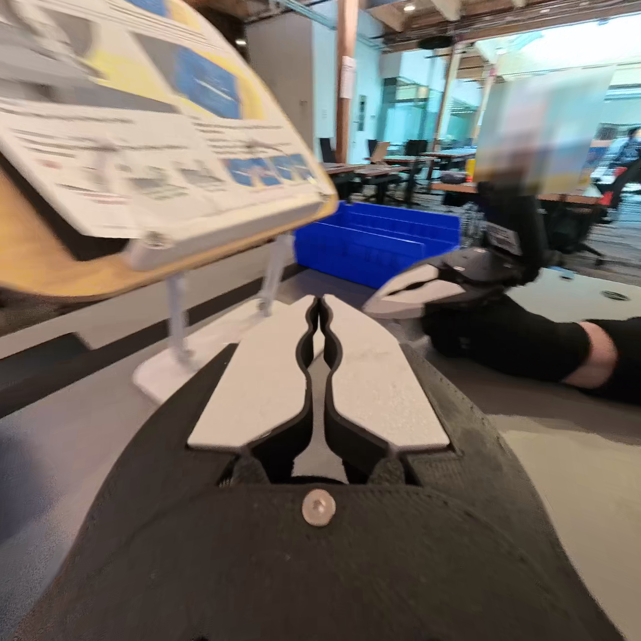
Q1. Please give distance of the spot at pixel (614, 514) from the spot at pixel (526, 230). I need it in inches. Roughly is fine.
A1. 9 inches

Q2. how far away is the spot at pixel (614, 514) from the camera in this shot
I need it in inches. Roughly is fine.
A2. 8 inches

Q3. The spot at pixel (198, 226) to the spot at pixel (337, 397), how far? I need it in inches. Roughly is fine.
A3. 7 inches

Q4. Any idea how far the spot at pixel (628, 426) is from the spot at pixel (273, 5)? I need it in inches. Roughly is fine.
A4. 270 inches

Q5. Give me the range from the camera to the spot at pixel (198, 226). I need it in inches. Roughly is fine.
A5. 7 inches

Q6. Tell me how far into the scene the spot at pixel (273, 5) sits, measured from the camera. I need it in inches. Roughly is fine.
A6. 175 inches

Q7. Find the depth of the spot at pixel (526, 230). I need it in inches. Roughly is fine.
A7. 9 inches

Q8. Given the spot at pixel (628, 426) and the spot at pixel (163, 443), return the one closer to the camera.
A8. The spot at pixel (163, 443)

